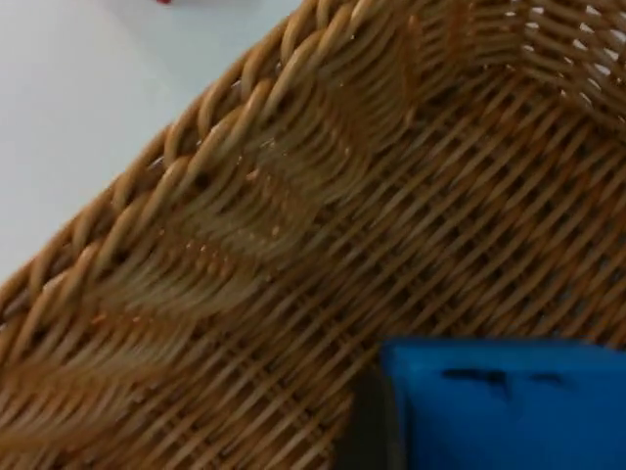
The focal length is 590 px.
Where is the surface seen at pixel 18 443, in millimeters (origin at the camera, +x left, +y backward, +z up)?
(74, -151, -48)

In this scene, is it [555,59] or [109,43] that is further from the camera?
[109,43]

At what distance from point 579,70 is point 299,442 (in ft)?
0.448

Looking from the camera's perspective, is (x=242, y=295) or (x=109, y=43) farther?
(x=109, y=43)

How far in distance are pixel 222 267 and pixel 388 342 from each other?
5.2 cm

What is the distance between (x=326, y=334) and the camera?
0.595 ft

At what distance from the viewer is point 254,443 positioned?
0.175 m

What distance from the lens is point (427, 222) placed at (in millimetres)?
186

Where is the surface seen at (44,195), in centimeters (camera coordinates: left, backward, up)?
(8.8, -19.9, 1.9)

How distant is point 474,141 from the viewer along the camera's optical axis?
0.621ft

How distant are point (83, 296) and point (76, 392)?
1.40 inches

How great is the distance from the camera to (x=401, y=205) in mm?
187

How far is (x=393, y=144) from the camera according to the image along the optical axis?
0.190 meters

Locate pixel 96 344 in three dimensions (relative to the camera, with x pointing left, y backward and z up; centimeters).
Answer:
(5.3, -14.7, -2.3)

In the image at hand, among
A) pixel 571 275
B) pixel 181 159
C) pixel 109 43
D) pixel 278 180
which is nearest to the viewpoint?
pixel 181 159

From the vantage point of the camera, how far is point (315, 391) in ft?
0.586

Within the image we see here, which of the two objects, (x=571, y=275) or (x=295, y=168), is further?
(x=571, y=275)

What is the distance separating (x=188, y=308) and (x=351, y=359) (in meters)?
0.051

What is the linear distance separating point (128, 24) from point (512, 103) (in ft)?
0.433

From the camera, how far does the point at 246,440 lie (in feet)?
0.576

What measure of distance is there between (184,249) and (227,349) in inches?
1.69

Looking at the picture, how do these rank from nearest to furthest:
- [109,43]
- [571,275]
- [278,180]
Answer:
[278,180] → [571,275] → [109,43]

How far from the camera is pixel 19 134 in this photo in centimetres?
20.3
